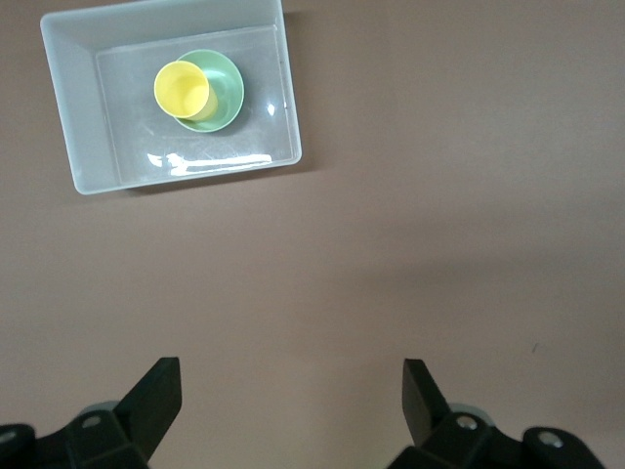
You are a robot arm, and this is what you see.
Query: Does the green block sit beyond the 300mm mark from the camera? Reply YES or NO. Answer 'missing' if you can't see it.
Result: missing
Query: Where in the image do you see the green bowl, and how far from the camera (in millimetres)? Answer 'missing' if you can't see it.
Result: column 227, row 98, 594mm
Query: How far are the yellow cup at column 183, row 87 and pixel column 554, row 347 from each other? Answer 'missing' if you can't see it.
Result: Estimated: 736mm.
